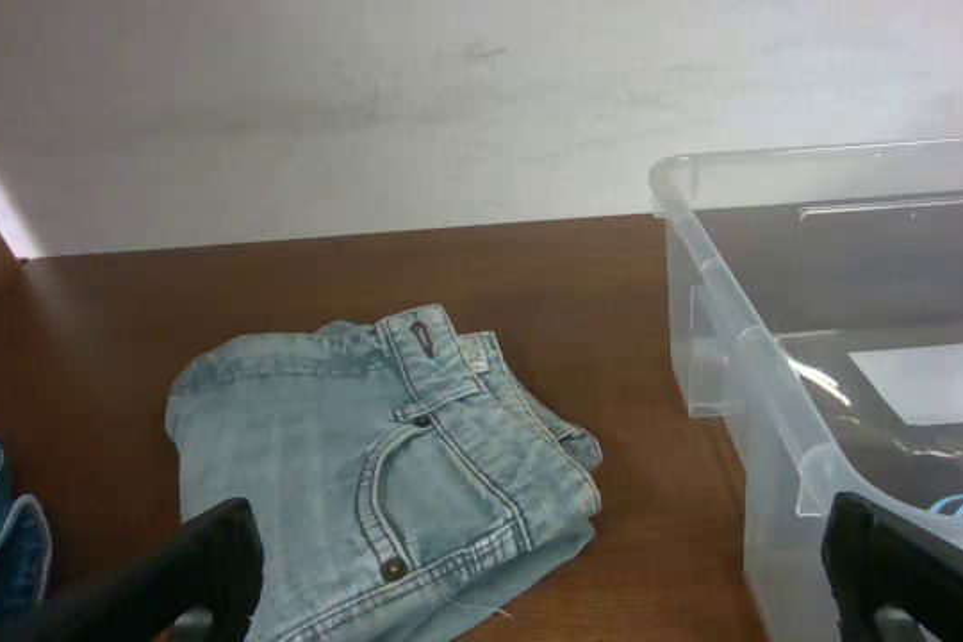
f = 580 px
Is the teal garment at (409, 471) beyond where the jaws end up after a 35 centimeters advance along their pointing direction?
no

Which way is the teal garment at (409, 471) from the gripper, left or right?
left

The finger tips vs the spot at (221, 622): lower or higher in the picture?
higher

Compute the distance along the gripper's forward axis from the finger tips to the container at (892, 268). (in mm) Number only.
287

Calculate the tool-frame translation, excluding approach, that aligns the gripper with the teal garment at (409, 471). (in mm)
68 to the left and 121 down

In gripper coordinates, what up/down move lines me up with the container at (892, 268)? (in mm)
63 down

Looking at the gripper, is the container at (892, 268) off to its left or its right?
right

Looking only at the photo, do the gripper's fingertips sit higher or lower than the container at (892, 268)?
lower

